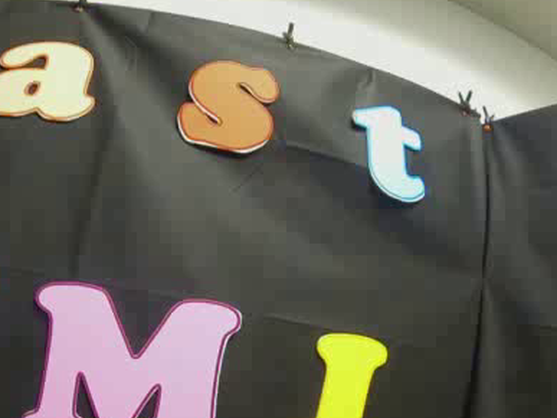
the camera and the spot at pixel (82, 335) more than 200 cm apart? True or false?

False.

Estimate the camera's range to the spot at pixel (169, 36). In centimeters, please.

92.5 cm.

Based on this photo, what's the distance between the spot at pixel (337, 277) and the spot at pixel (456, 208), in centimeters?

41.6 cm.

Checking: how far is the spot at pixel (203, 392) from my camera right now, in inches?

27.9 in.

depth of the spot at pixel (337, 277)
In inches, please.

35.0 in.

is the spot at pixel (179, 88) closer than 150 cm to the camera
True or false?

True.

